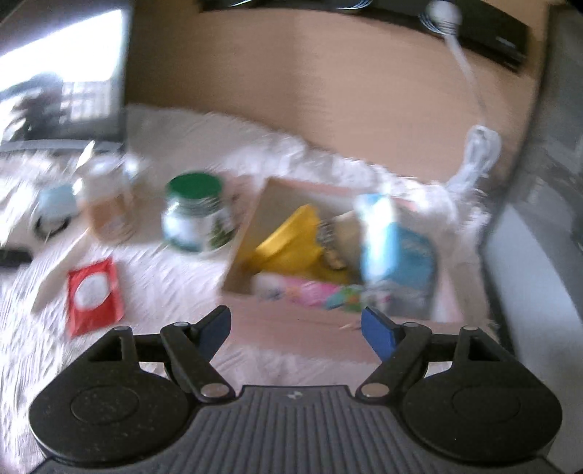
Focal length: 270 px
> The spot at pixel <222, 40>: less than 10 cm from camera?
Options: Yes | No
No
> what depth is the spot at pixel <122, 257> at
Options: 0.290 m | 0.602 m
0.290 m
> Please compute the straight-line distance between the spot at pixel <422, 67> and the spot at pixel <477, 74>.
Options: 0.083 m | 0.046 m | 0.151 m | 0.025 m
0.083 m
